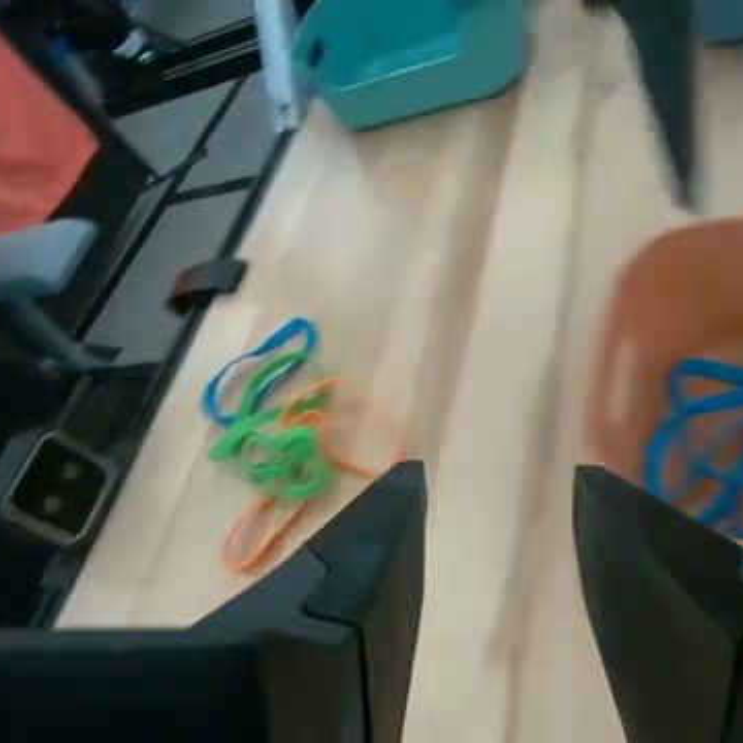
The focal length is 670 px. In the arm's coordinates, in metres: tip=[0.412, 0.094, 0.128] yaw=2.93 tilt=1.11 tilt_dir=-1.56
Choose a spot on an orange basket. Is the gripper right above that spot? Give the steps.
Orange basket: pixel (735, 289)
Spot straight below the gripper: (657, 693)
Error right in the picture ~ 0.057 m
Error up in the picture ~ 0.115 m
Picture right, in the arm's axes = (cos(yaw), sin(yaw)) = (cos(2.93), sin(2.93)) = (-0.978, 0.210)
Picture up, in the arm's axes = (-sin(yaw), cos(yaw)) = (-0.210, -0.978)
Move = error right * picture right + error up * picture up = 0.057 * (-0.978, 0.210) + 0.115 * (-0.210, -0.978) = (-0.080, -0.101) m
New position = tip + move = (0.412, 0.094) + (-0.080, -0.101) = (0.332, -0.007) m
Distance to move = sqrt((-0.080)**2 + (-0.101)**2) = 0.129 m
Lined up (within 0.02 m)? 0.129 >= 0.02, so no
